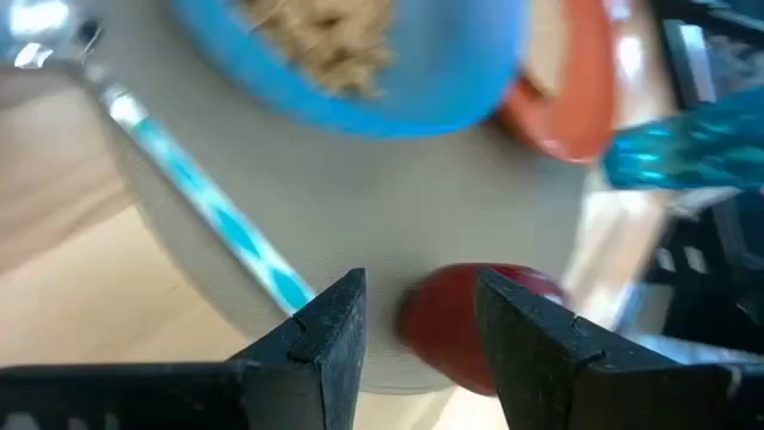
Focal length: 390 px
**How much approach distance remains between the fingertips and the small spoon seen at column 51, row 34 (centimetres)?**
4.8

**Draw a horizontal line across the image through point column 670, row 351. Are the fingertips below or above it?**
above

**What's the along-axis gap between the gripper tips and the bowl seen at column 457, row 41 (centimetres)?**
13.8

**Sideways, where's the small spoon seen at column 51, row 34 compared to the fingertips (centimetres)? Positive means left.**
12.5

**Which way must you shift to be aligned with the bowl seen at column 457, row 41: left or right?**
right

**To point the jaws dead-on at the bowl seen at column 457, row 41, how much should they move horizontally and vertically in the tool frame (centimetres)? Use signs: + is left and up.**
[-2.9, 7.5]

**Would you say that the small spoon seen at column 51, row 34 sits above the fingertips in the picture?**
yes

